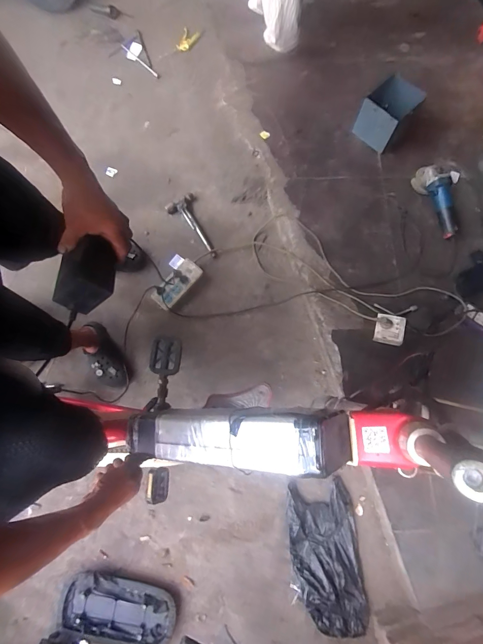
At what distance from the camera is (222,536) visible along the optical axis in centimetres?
102.3

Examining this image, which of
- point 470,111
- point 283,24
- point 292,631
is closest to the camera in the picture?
point 292,631

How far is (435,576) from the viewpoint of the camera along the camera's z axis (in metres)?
0.919

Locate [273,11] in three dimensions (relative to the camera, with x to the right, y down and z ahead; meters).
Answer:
(0.116, -1.118, 1.220)

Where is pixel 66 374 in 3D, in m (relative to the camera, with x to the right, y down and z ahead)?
(-0.586, 0.178, 1.137)

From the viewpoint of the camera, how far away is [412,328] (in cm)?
112.1

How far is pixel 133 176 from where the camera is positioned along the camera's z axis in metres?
1.322

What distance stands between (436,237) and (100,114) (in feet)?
4.662

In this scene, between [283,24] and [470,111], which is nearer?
[283,24]

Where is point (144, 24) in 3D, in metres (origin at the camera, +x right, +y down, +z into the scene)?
(-0.435, -1.333, 1.519)

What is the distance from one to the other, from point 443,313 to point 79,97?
166.8cm

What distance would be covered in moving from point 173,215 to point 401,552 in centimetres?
131.9

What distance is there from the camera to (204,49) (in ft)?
4.572

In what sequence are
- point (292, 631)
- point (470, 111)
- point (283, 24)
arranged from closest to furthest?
point (292, 631), point (283, 24), point (470, 111)

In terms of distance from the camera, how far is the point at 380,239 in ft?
4.050

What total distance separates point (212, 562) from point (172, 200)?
121.8 cm

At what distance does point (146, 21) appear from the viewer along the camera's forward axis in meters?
1.524

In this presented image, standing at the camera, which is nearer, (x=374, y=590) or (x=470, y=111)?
(x=374, y=590)

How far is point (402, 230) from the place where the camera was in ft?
4.032

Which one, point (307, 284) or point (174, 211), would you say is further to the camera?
point (174, 211)

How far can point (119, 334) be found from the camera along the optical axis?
1171mm

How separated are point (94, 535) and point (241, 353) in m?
0.717

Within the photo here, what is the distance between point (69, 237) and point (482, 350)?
3.797 ft
